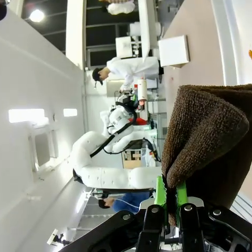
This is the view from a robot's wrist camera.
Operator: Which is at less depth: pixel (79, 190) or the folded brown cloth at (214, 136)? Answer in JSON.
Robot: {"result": "folded brown cloth at (214, 136)"}
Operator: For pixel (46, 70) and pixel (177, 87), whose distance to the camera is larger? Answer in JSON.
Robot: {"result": "pixel (46, 70)"}
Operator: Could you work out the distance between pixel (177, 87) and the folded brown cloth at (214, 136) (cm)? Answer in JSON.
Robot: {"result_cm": 77}
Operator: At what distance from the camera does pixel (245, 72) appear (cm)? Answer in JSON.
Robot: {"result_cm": 32}
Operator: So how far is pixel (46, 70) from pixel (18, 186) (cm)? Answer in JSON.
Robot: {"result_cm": 224}
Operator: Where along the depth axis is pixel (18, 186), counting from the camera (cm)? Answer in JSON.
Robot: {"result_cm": 221}
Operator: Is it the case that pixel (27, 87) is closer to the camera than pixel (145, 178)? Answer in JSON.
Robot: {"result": false}
